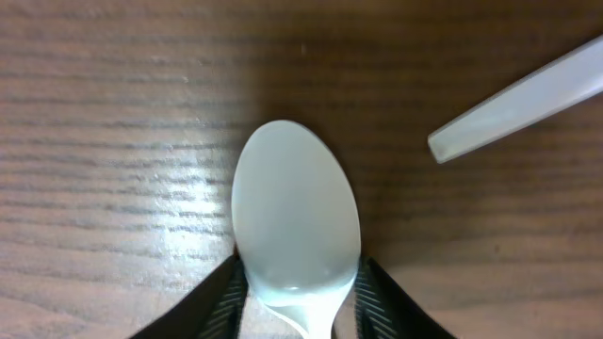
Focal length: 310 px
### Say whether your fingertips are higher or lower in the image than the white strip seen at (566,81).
lower

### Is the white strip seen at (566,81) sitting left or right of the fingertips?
right

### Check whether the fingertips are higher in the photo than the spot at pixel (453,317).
yes

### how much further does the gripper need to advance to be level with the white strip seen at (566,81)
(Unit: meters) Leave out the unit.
0.005

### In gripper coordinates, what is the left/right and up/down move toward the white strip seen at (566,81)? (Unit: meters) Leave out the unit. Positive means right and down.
(0.066, -0.060)

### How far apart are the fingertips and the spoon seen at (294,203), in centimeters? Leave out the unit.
2.8

